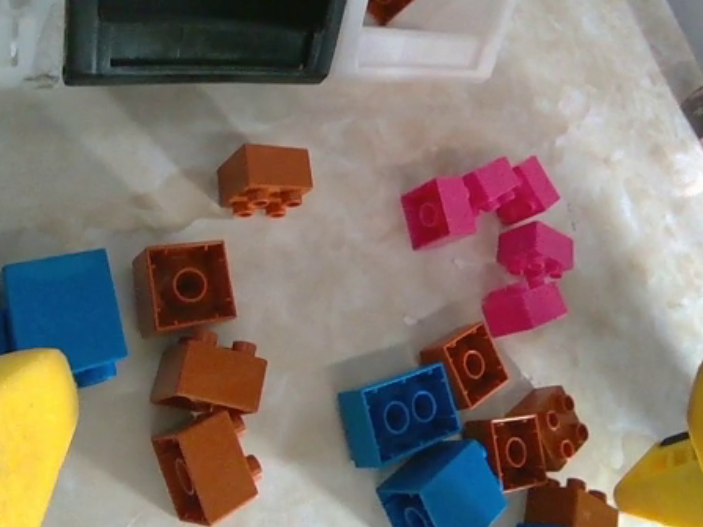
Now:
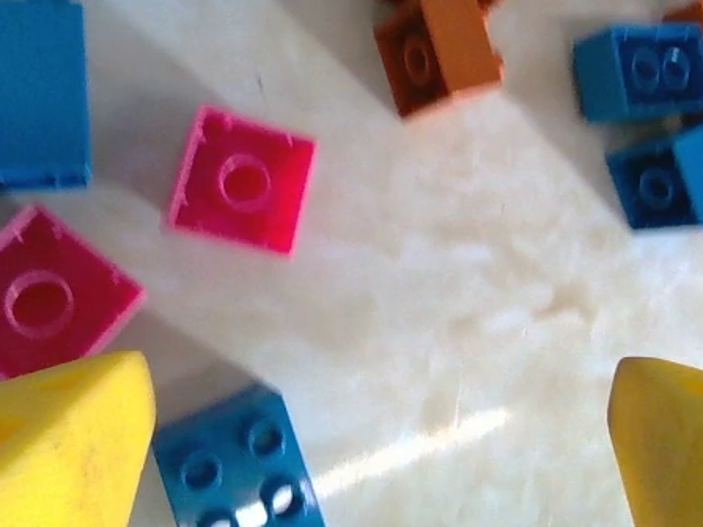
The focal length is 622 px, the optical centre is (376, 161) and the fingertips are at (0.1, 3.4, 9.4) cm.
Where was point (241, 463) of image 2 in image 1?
out of view
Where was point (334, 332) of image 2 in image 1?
out of view
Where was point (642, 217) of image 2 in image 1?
out of view
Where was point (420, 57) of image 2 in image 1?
[187, 475]
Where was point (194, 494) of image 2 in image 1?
out of view
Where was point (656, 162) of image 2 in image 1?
[412, 502]
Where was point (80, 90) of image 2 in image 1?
out of view
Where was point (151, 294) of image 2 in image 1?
out of view
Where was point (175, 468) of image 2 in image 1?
out of view
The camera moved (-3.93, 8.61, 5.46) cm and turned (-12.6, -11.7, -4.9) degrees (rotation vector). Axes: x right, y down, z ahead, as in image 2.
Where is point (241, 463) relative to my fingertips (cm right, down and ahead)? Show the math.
In image 1: out of view, so can't triangulate
Depth ~ 14.7 cm
Right of the camera = (x - centre x) * depth / focal length = (241 - 376) * 14.7 / 622 = -3.2 cm
Down from the camera = (y - centre y) * depth / focal length = (463 - 161) * 14.7 / 622 = 7.1 cm
Offset = (right, down, depth) - fingertips = (-3.2, 7.1, 14.7) - (0.1, 3.4, 9.4) = (-3.3, 3.7, 5.3) cm
Between the fingers? no
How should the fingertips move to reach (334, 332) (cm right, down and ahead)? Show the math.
In image 1: out of view, so can't triangulate
Depth ~ 18.1 cm
Right of the camera = (x - centre x) * depth / focal length = (334 - 376) * 18.1 / 622 = -1.2 cm
Down from the camera = (y - centre y) * depth / focal length = (332 - 161) * 18.1 / 622 = 5.0 cm
Offset = (right, down, depth) - fingertips = (-1.2, 5.0, 18.1) - (0.1, 3.4, 9.4) = (-1.3, 1.6, 8.7) cm
Between the fingers? no
